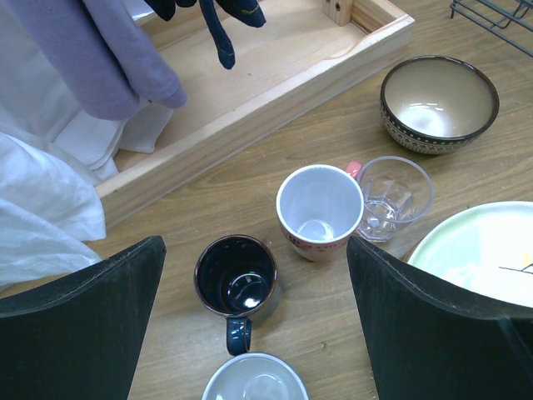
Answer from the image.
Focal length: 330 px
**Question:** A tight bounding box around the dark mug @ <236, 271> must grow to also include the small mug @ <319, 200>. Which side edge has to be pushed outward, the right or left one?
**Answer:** right

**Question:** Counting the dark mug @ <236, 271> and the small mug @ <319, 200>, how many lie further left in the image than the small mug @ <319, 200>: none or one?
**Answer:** one

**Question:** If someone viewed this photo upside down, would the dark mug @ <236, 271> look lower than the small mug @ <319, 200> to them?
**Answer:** no

